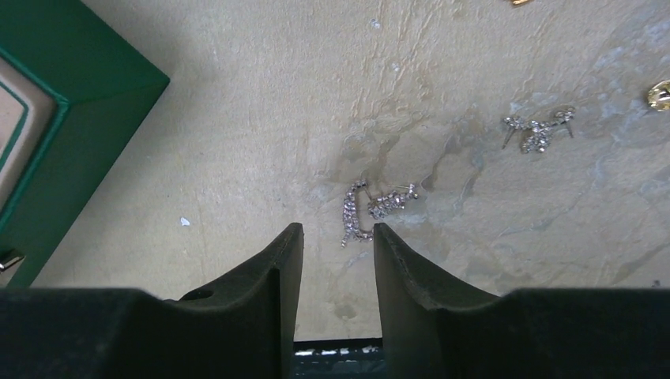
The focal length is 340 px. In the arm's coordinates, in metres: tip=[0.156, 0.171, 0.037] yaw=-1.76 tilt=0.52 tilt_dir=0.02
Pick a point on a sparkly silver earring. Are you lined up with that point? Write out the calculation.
Sparkly silver earring: at (349, 209)
Spot straight below the gripper: (345, 202)
Error right in the image ~ 0.003 m
Error up in the image ~ -0.004 m
Image right, in the arm's axes = (cos(yaw), sin(yaw)) = (cos(-1.76), sin(-1.76)) = (-0.188, -0.982)
Image up, in the arm's axes = (-sin(yaw), cos(yaw)) = (0.982, -0.188)
Move = error right * image right + error up * image up = 0.003 * (-0.188, -0.982) + (-0.004) * (0.982, -0.188) = (-0.004, -0.002) m
New position = tip + move = (0.156, 0.171) + (-0.004, -0.002) = (0.152, 0.169) m
Distance to move = sqrt((-0.004)**2 + (-0.002)**2) = 0.004 m
Lined up (within 0.02 m)? 0.004 < 0.02, so yes
